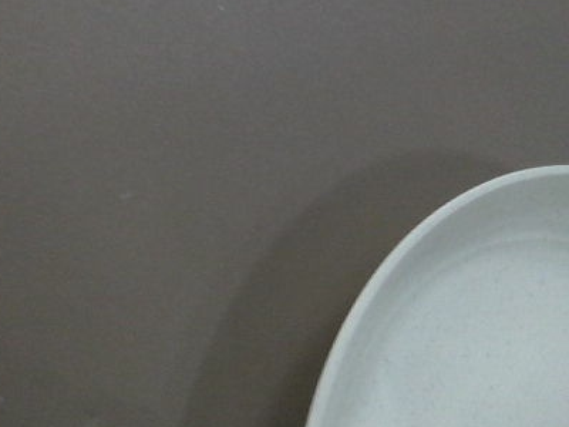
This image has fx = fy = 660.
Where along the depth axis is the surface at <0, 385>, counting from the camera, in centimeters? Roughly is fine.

About 18 cm from the camera.

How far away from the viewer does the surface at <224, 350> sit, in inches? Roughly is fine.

Looks like 8 in.

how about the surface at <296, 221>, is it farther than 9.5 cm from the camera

Yes.

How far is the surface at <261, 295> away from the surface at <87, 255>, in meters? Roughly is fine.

It's about 0.05 m.

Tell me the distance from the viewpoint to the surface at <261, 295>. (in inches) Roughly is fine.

Roughly 8 in from the viewpoint.

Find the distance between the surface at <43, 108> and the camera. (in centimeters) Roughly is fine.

18 cm, roughly.

